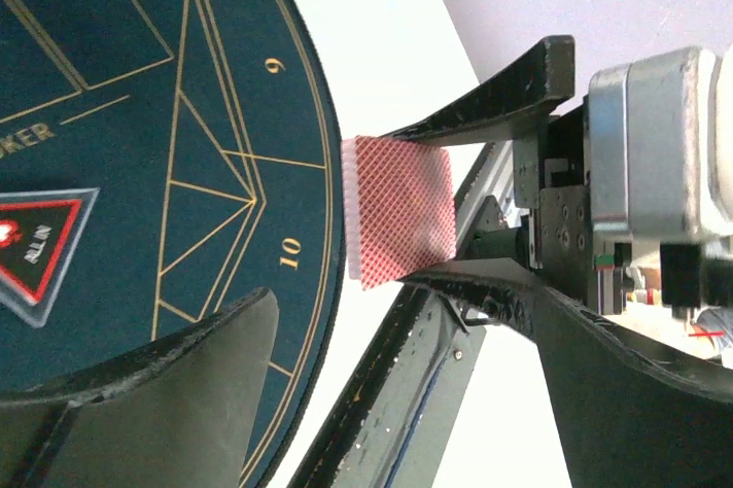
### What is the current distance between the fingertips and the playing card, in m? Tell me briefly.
It measures 0.061 m.

